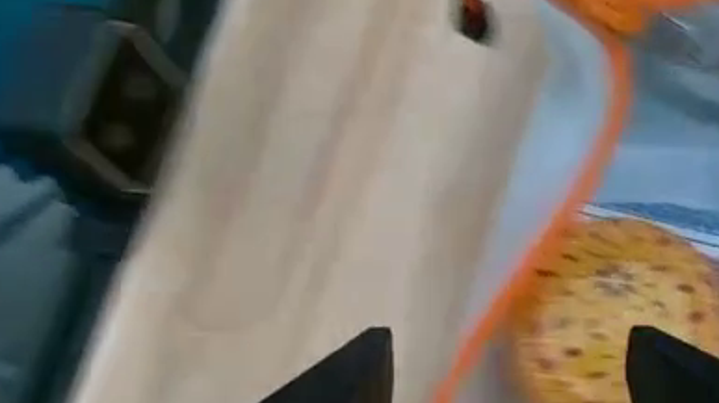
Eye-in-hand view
Query: What is the distance between the camera and the spot at (10, 106) in cm?
Result: 18.4 cm
Query: Guess how far the spot at (34, 281) is from the lens. Report lengths in cm.
Result: 22.5 cm
Query: please estimate depth for the spot at (272, 134)
Report lengths in cm.
Result: 23.5 cm
Query: Depth of the spot at (116, 205) from the viewer in cm?
Result: 21.9 cm
Query: What's the straight distance from the spot at (116, 205) over to the spot at (34, 281) in cm?
Result: 4.1 cm
Query: What's the z-distance of the spot at (151, 43) from the camera in cm?
Result: 21.0 cm
Query: How far into the scene is the spot at (253, 203), counting from the camera in cm?
Result: 22.4 cm
Query: What's the range from the camera to the spot at (701, 166) in cm?
Result: 19.2 cm
